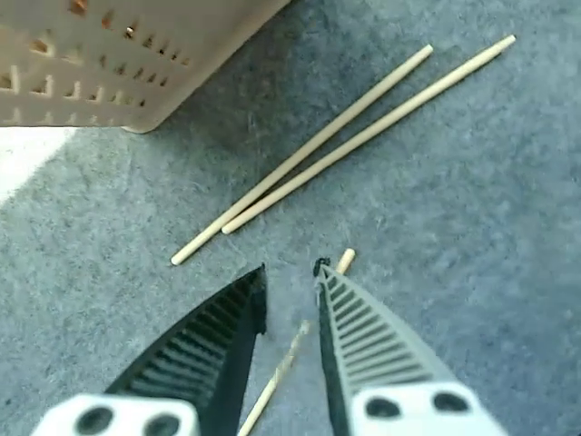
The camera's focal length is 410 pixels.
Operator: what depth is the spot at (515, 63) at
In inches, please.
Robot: From the look of it, the spot at (515, 63) is 8.7 in from the camera.
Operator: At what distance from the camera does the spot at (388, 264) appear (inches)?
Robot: From the viewpoint of this photo, the spot at (388, 264) is 9.7 in away.
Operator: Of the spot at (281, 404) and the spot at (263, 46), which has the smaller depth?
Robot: Of the spot at (281, 404) and the spot at (263, 46), the camera is closer to the spot at (263, 46).
